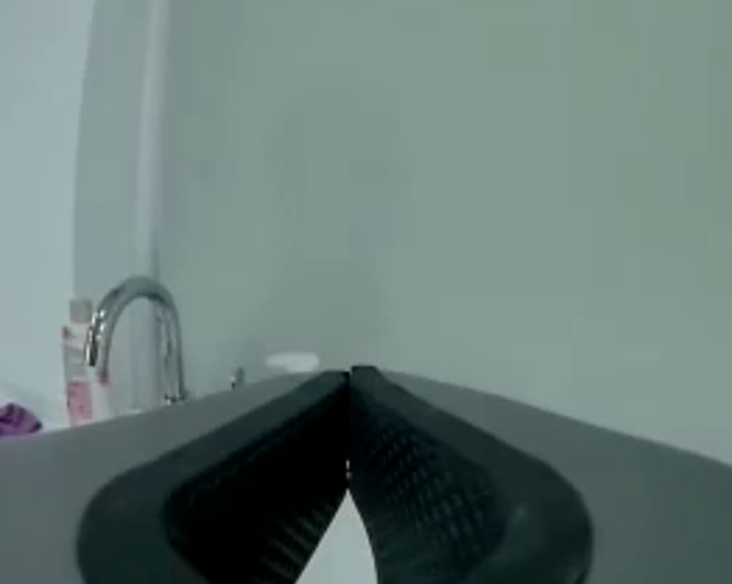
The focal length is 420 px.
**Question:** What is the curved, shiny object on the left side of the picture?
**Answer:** It is a metal faucet.

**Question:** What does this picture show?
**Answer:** A dark robotic gripper points toward a plain pale greenish-grey wall, with a curved metal faucet, a bottle and a bit of something purple off to the left.

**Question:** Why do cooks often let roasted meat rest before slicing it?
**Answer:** Resting helps the meat keep more of its juices when it is cut.

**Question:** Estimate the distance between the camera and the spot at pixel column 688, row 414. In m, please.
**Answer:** 0.53m

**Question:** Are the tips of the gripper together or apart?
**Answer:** The tips are together.

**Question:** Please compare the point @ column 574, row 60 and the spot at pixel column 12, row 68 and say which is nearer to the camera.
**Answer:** The point @ column 574, row 60

